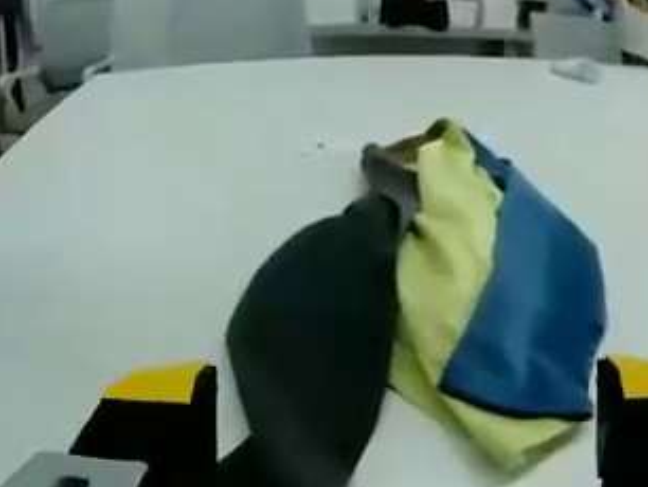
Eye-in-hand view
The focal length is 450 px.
Input: Estimate the extra distance from the camera to the white table @ column 106, row 212 compared with the garment @ column 424, row 297.
Output: 15.3 centimetres behind.
Input: I want to know how far pixel column 128, row 356 is from the camera.
Output: Roughly 26.5 centimetres from the viewpoint.
Input: Which of these two is further from the camera: pixel column 286, row 382, pixel column 634, row 39?
Output: Pixel column 634, row 39 is more distant.
Input: Answer this for the image: pixel column 528, row 375 closer to the camera than pixel column 558, row 221?
Output: yes
Input: quick q: pixel column 577, row 128 farther from cam than pixel column 322, row 276?
Output: yes
Input: Tell me the distance between the garment @ column 424, row 297 and pixel column 528, row 375.
Output: Looks like 7.8 centimetres.
Input: Estimate the true distance between pixel column 128, row 356 and the white table @ column 106, row 212.
Output: That's roughly 20.0 centimetres.
Input: how far is pixel column 286, row 382 from pixel column 558, row 221 in real life
Output: My estimate is 27.9 centimetres.
